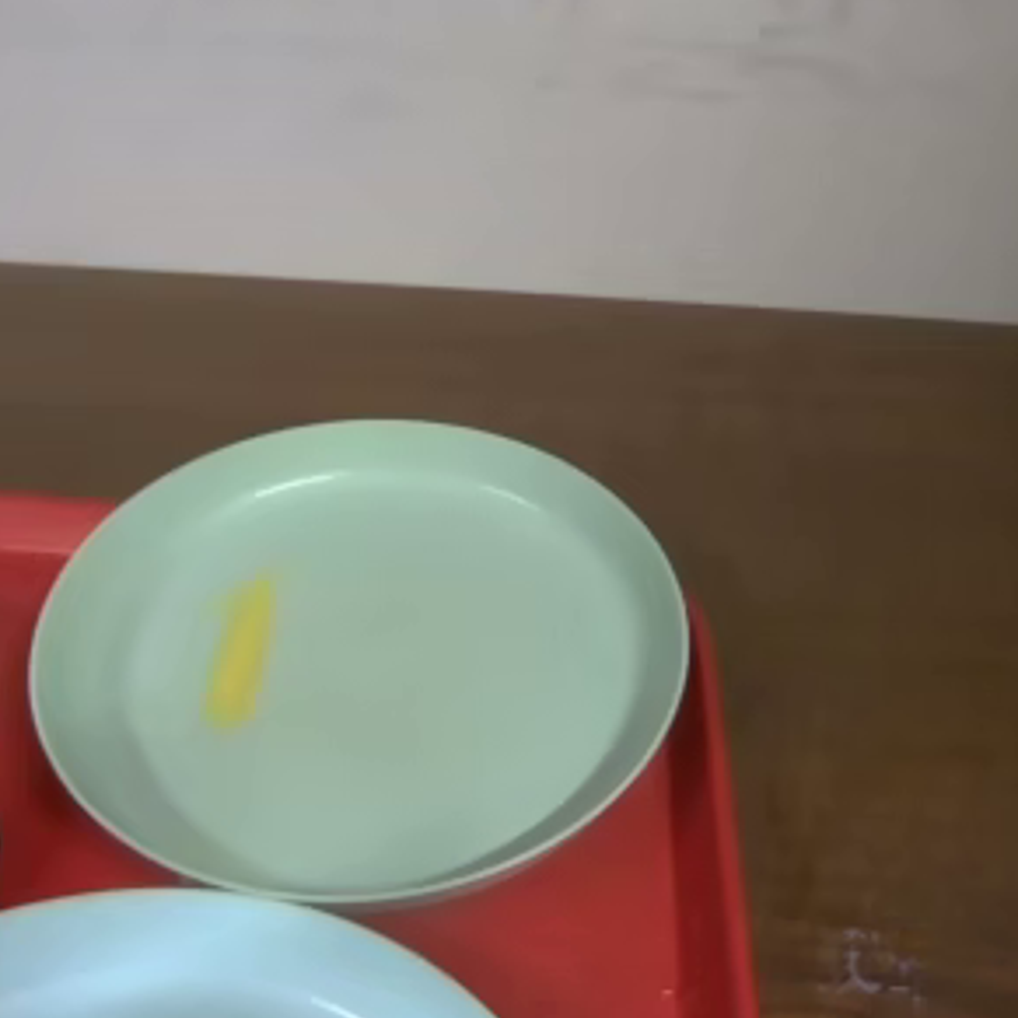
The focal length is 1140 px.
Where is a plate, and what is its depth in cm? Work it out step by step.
Position in the image: (362, 659)
Endpoints: (33, 664), (683, 664)
Apparent span = 683 − 33 = 650 px
Actual span ≈ 18.6 cm
Depth = focal length × actual span / apparent span = 1140 × 18.6 / 650 = 32.6 cm
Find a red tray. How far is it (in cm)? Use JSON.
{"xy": [592, 946], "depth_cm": 27.3}
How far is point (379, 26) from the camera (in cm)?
56.6
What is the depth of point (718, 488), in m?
0.458
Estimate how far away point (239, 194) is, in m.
0.610
